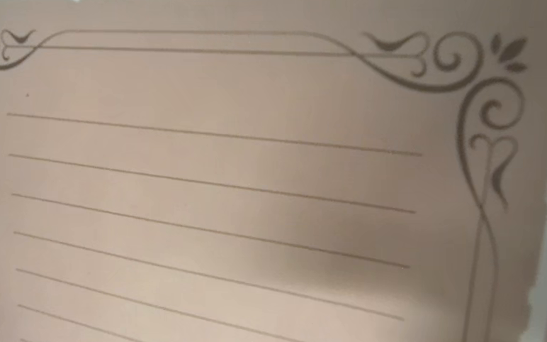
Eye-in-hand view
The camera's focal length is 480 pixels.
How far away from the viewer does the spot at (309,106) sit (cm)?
Roughly 11.1cm
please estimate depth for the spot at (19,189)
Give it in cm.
Roughly 15.3cm
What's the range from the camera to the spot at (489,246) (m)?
Roughly 0.100m
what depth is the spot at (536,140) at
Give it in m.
Roughly 0.094m
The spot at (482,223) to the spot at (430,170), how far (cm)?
Roughly 1.5cm
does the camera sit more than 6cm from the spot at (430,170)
Yes
